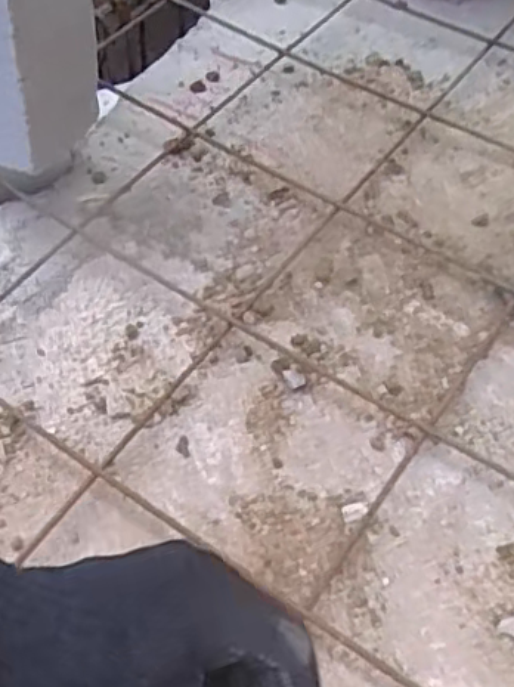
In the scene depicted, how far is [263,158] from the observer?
30.31 inches

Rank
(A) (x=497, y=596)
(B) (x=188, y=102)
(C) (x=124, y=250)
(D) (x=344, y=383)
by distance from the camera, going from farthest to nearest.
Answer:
(B) (x=188, y=102) > (C) (x=124, y=250) > (D) (x=344, y=383) > (A) (x=497, y=596)

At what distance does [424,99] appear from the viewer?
33.15 inches

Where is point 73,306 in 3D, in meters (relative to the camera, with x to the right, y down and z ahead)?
(-0.147, -0.029, 0.657)

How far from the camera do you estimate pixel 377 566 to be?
0.533 meters

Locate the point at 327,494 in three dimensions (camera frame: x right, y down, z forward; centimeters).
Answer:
(4.5, 9.9, 56.5)

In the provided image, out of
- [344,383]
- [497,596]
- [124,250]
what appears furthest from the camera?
[124,250]

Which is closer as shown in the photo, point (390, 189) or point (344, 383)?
point (344, 383)

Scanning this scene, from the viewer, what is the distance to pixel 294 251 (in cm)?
68.9

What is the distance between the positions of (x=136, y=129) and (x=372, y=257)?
0.273 m

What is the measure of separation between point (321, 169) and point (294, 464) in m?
0.303

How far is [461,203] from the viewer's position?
0.747 meters

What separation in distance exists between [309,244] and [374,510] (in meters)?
0.240

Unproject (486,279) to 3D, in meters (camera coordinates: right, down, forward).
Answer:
(0.178, -0.051, 0.683)

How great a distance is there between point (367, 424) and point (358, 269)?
0.143 m

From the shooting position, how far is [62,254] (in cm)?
67.7

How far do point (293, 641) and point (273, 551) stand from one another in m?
0.201

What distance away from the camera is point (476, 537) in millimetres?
550

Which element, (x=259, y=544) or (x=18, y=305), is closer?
(x=259, y=544)

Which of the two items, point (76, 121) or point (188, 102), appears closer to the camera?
point (76, 121)

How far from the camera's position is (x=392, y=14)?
0.961m

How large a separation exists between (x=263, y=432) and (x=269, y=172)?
0.272m

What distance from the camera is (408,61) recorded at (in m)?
0.894
